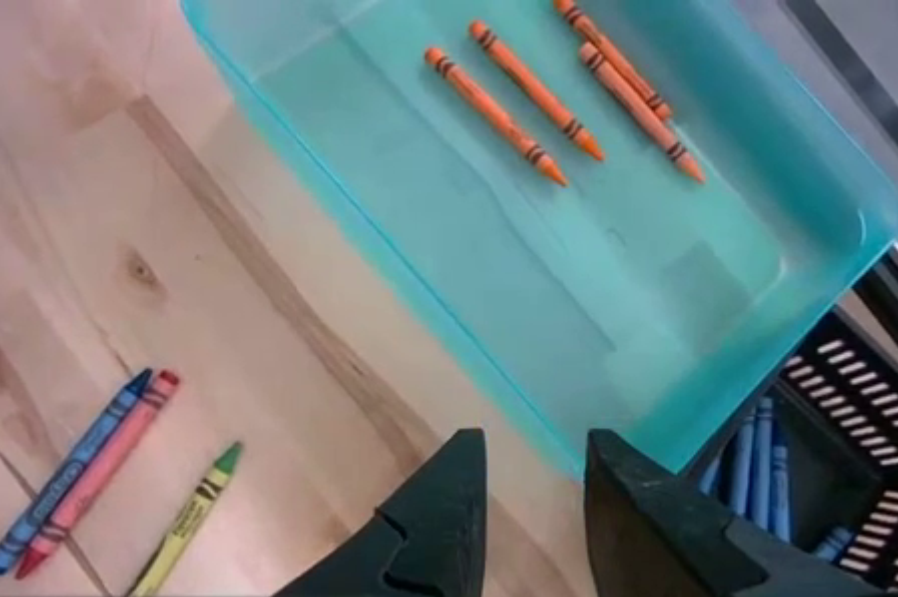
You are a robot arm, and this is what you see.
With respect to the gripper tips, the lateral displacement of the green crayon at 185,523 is 5.1 inches left.
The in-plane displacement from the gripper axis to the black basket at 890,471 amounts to 7.2 inches right and 4.1 inches down.
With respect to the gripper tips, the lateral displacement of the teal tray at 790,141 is 5.1 inches right.
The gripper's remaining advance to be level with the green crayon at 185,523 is 4.7 inches.
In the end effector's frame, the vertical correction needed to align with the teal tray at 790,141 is 1.7 inches up.
